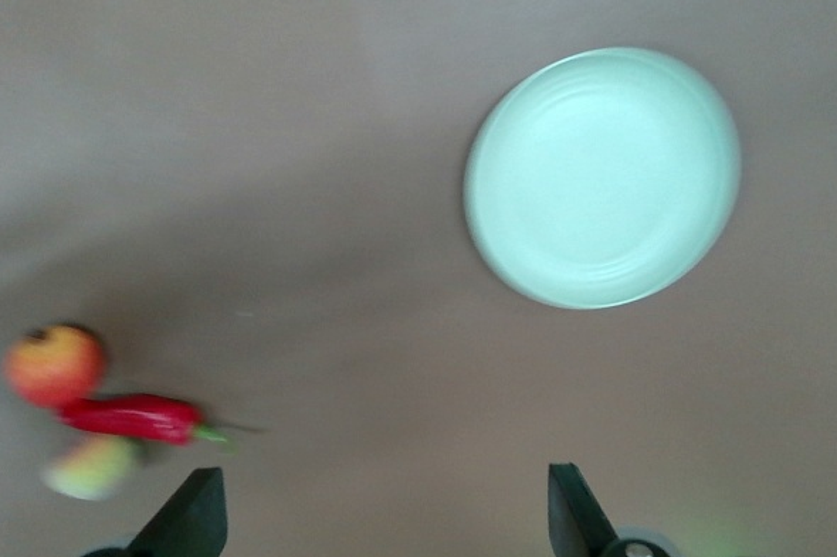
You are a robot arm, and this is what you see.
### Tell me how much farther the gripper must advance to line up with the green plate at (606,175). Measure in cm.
33.8 cm

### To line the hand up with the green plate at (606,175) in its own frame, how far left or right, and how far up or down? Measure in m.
Right: 0.178 m and up: 0.110 m

